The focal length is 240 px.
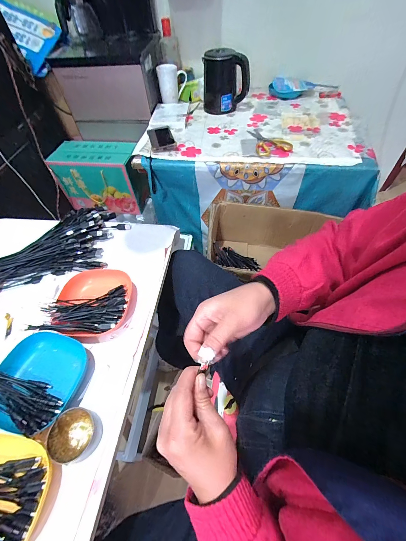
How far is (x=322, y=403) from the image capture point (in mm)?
229

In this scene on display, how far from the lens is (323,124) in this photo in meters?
0.815

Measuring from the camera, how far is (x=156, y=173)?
76.7 cm

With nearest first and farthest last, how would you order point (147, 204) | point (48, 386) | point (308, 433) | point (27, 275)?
point (308, 433) → point (48, 386) → point (27, 275) → point (147, 204)

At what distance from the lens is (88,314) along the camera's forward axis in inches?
16.96

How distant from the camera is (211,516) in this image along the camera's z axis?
0.218 metres

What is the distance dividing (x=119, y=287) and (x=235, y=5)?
80.3cm

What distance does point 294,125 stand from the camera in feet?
2.732

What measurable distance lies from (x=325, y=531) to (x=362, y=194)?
79.5 centimetres

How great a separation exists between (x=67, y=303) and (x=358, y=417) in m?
0.464

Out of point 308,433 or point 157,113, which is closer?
point 308,433

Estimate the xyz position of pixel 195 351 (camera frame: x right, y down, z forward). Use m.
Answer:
(-0.009, 0.099, 0.291)

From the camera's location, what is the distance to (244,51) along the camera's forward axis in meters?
0.852

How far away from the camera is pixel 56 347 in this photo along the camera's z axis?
1.376ft

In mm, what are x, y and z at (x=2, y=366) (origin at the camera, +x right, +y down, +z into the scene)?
(-335, 160, 402)

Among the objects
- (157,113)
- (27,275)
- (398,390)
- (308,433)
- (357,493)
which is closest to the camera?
(357,493)

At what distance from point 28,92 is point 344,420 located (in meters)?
1.172

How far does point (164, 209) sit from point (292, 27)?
663 mm

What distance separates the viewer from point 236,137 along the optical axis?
0.802 meters

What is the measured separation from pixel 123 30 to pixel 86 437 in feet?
3.964

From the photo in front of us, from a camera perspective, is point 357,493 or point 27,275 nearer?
point 357,493

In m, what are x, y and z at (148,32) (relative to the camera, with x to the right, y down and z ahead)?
(-0.209, -0.908, 0.913)

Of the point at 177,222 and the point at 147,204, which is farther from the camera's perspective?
the point at 147,204
